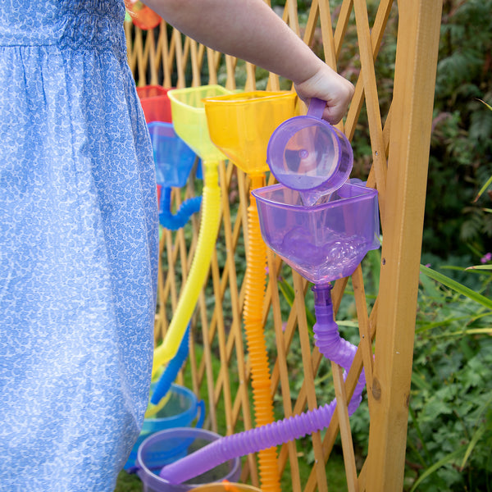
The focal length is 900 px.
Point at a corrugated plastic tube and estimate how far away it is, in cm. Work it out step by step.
Pixel: (195, 268)
Opposite edges: (154, 373), (216, 163)
Apparent size = √((216 - 154)² + (373 - 163)²) = 219 px
Actual size ≈ 38.6 cm
Depth = focal length × actual size / apparent size = 900 × 38.6 / 219 = 158.6 cm
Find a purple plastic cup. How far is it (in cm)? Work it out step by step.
Pixel: (310, 154)
Opposite edges: (298, 116), (321, 195)
Apparent size = √((321 - 298)² + (195 - 116)²) = 82 px
Actual size ≈ 10.0 cm
Depth = focal length × actual size / apparent size = 900 × 10.0 / 82 = 109.8 cm
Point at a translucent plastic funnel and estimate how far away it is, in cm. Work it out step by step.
Pixel: (321, 229)
Opposite edges: (260, 222), (378, 237)
Apparent size = √((378 - 260)² + (237 - 222)²) = 119 px
Actual size ≈ 15.1 cm
Depth = focal length × actual size / apparent size = 900 × 15.1 / 119 = 114.2 cm
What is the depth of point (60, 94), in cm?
102.6
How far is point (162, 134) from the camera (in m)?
1.63
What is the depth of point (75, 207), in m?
1.02
